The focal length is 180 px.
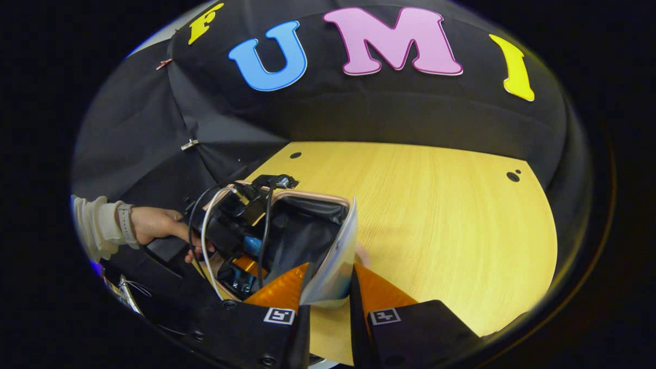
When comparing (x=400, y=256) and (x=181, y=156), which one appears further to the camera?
(x=181, y=156)

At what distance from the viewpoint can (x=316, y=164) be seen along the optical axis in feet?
2.09

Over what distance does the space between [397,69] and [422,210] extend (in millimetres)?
464

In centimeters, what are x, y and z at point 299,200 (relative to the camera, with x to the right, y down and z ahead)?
(-6.8, 4.4, 41.7)

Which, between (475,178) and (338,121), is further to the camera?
(338,121)

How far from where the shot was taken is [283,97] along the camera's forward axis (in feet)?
2.00

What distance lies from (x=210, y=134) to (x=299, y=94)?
0.51 meters

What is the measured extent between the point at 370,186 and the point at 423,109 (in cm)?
34.8

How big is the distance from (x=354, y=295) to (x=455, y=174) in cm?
52.5

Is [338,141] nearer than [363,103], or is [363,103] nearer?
[363,103]

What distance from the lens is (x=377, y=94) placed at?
0.49m

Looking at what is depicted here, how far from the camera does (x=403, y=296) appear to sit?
0.256ft

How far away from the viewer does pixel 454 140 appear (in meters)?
0.50

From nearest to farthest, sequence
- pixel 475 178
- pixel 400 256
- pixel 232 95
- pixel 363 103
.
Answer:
pixel 400 256, pixel 475 178, pixel 363 103, pixel 232 95

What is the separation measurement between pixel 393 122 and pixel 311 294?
62.4cm

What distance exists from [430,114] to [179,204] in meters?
1.31

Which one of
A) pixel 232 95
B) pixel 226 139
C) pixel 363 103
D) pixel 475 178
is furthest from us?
pixel 226 139

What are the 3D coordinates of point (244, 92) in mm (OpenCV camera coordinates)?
(-367, -464, 610)

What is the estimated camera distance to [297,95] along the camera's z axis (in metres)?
0.58

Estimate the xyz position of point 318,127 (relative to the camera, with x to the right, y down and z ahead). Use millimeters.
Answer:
(-41, -273, 702)

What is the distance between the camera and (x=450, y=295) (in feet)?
0.63

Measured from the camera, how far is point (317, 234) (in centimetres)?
37.5

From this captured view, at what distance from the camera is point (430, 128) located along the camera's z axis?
51.0 centimetres
